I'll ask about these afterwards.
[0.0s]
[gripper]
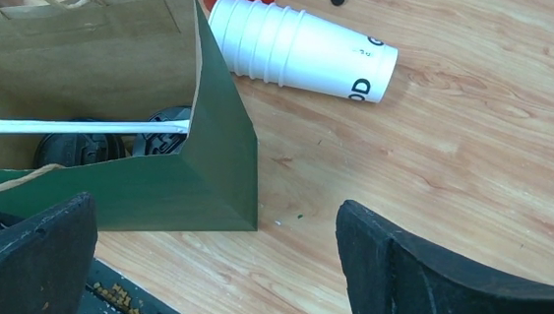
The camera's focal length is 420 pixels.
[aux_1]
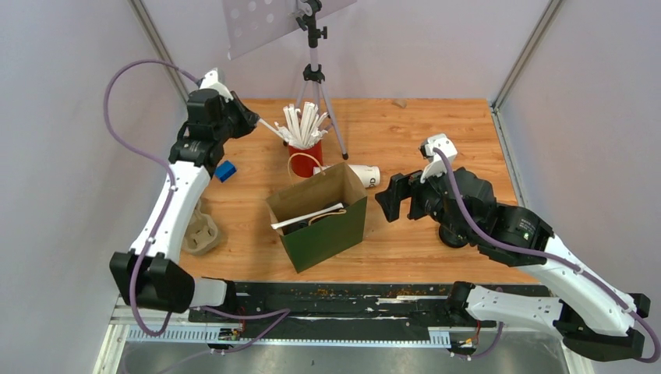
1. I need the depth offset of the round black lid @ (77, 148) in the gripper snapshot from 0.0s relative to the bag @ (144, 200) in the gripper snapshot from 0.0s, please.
Roughly 5.7 centimetres
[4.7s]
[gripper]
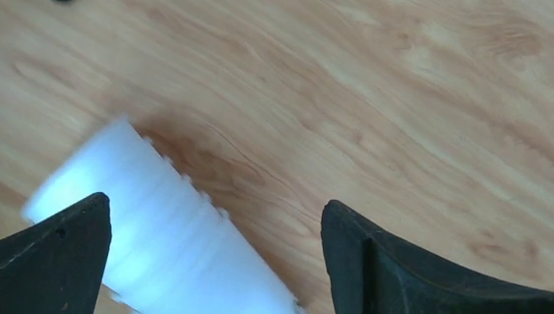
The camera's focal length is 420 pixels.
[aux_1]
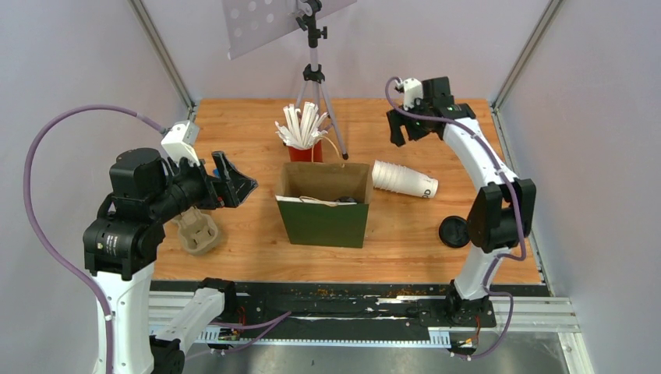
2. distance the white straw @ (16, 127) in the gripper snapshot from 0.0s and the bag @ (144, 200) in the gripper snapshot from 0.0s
Roughly 10.8 centimetres
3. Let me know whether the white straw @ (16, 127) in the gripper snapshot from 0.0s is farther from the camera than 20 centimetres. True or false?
True
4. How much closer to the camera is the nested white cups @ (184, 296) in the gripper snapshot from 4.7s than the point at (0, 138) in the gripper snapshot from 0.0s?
10.5 centimetres
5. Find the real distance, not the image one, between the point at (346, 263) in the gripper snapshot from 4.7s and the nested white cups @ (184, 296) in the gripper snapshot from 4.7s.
Roughly 15.4 centimetres
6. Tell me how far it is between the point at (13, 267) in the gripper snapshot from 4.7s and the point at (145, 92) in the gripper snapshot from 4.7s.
Roughly 23.9 centimetres
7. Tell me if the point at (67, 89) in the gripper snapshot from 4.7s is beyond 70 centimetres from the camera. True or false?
False
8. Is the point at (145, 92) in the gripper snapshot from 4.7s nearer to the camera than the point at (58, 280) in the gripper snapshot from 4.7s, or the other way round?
The point at (58, 280) in the gripper snapshot from 4.7s
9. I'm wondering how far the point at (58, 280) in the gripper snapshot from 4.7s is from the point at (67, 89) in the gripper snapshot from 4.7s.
Roughly 23.6 centimetres
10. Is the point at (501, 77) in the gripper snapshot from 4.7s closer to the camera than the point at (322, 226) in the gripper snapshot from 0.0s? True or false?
True
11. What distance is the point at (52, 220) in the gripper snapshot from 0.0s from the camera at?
Roughly 10.9 centimetres
